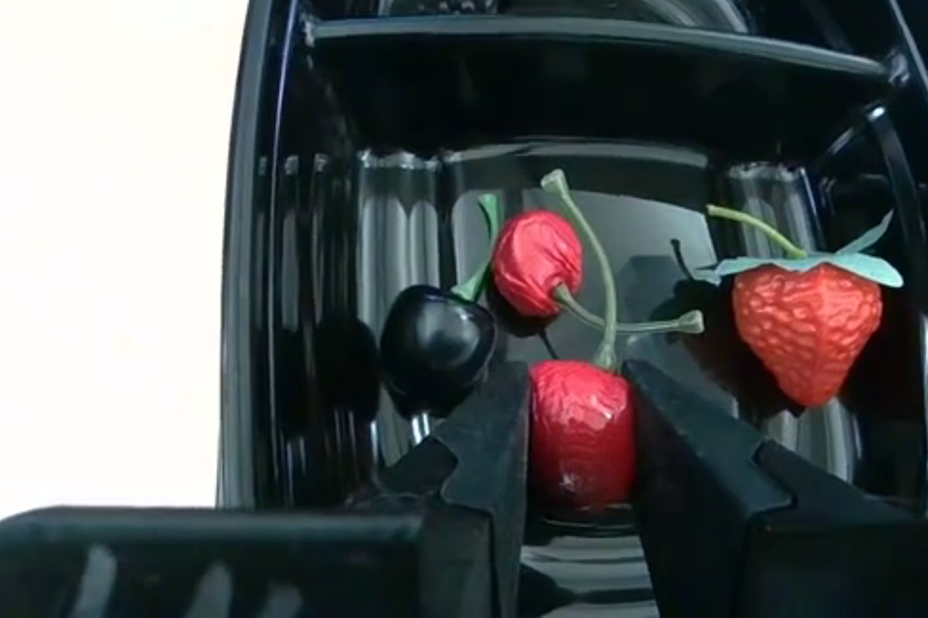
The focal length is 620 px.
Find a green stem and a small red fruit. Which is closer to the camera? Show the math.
Green stem: at (466, 291), depth ≈ 14.5 cm
Small red fruit: at (580, 466), depth ≈ 8.6 cm
Depths: 8.6 < 14.5
Closer: small red fruit
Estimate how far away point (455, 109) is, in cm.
14.8
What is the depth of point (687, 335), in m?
0.154
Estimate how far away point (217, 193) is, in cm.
15.4
